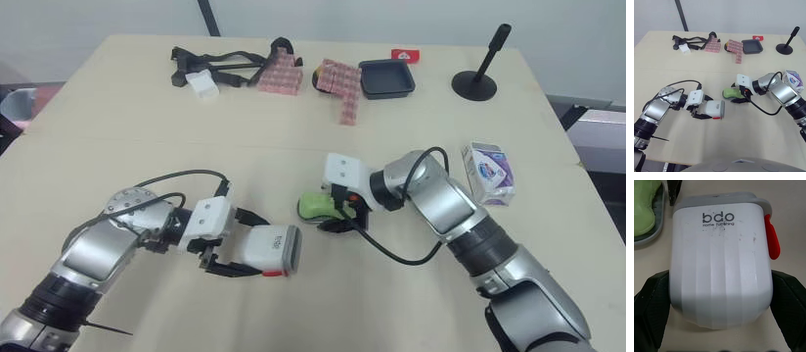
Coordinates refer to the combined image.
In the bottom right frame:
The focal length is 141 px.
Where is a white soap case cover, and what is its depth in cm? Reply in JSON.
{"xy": [719, 269], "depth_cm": 7.3}
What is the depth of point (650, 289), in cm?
6.8
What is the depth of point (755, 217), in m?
0.084
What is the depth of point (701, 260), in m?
0.076
